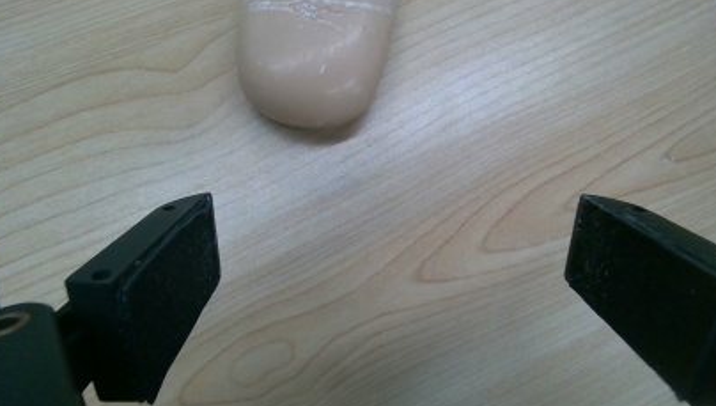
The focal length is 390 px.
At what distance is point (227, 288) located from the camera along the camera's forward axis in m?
0.145

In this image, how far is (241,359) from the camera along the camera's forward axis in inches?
5.56

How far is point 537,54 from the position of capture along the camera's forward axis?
0.166 m

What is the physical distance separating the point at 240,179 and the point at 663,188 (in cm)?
17.3

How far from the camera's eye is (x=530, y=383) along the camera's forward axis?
14.5cm

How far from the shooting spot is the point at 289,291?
0.477 ft

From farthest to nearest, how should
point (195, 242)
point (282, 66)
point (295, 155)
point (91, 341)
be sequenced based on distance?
point (295, 155) → point (282, 66) → point (195, 242) → point (91, 341)

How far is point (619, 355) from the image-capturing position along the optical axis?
0.148 meters

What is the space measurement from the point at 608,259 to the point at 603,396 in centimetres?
9.5

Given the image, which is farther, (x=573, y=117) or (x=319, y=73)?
(x=573, y=117)

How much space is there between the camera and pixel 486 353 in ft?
0.478

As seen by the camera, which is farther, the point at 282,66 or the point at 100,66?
the point at 100,66

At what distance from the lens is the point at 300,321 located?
144 millimetres

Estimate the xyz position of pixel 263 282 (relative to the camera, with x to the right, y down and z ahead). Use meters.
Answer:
(-0.036, 0.030, 0.145)

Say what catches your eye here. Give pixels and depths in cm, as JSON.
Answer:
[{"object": "soap bar", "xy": [314, 52], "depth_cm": 13.2}]

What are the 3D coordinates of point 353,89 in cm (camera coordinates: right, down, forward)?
(-0.2, -4.0, 13.6)

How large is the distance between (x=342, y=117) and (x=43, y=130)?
120mm

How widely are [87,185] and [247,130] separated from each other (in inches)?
2.57
